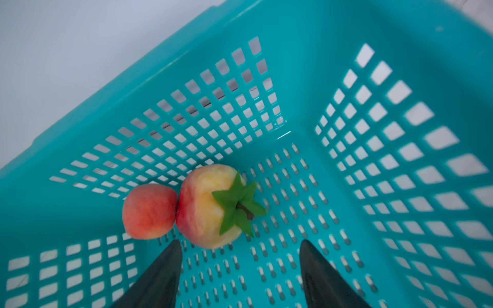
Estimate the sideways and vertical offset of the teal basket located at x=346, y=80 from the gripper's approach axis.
Go 56 millimetres to the right and 78 millimetres up.
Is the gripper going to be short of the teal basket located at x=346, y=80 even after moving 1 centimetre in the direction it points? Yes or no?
Yes
